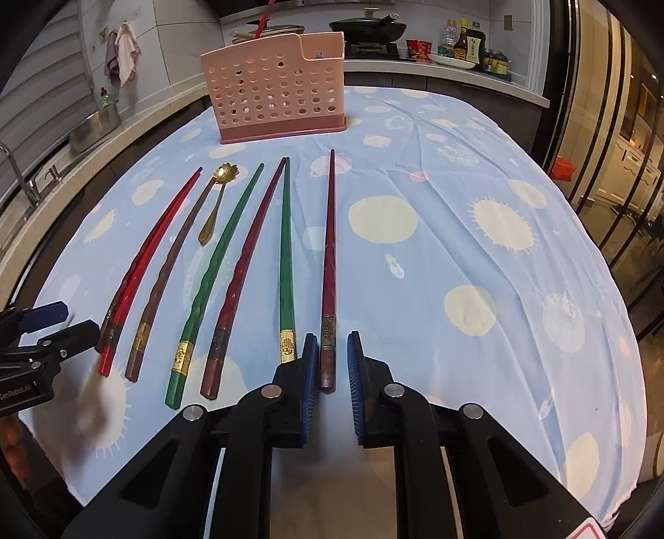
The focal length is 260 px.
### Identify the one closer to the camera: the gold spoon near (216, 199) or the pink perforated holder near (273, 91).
gold spoon

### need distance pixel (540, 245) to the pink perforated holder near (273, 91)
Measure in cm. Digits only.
33.8

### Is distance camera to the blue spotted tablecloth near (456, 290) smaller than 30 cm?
yes

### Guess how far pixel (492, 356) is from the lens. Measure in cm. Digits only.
11.5

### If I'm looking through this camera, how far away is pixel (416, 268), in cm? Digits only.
15.6

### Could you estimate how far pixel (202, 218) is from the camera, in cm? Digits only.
20.2

